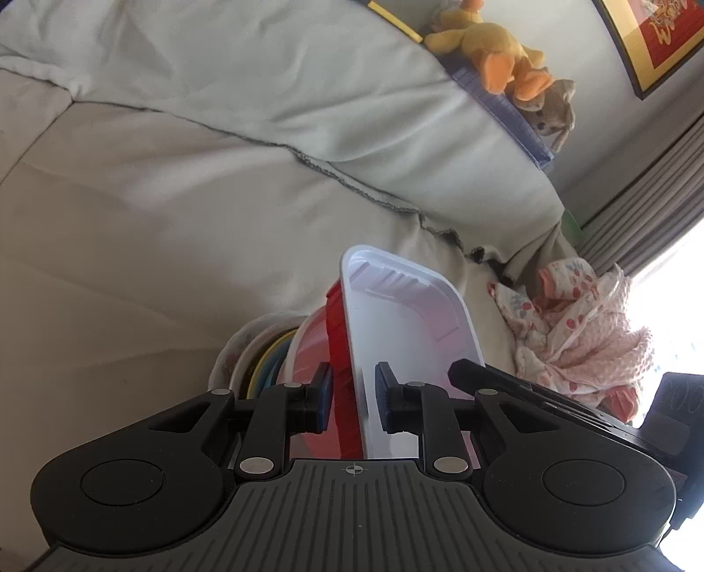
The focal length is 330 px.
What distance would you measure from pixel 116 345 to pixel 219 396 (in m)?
0.20

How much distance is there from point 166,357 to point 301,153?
1.301ft

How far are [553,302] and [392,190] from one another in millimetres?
490

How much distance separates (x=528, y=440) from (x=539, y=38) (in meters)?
0.96

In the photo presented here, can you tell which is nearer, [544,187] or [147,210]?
[147,210]

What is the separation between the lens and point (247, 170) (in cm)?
41.3

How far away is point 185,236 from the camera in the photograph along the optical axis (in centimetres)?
30.6

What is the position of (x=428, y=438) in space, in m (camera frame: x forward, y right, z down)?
(0.072, 0.018, 0.035)

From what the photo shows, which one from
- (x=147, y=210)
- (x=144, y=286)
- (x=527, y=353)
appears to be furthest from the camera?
(x=527, y=353)

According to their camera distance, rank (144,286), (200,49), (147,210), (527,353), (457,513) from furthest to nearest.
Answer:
(527,353), (200,49), (147,210), (144,286), (457,513)

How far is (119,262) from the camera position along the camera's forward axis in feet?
0.81

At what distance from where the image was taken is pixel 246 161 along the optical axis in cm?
41.8

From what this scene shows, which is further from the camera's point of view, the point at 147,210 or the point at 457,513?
the point at 147,210

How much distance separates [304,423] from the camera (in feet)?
0.32

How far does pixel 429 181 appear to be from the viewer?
622 mm

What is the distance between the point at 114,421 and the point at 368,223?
0.45m

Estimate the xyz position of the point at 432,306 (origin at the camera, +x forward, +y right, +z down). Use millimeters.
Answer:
(235, 58, 12)

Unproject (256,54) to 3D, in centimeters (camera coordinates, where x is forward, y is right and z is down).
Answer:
(38.2, -14.3, -35.0)

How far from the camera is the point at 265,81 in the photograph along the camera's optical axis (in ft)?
1.38

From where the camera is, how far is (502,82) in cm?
42.2

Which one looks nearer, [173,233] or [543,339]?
[173,233]

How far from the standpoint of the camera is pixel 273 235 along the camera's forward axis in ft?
1.26

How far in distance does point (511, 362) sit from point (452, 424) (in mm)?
633
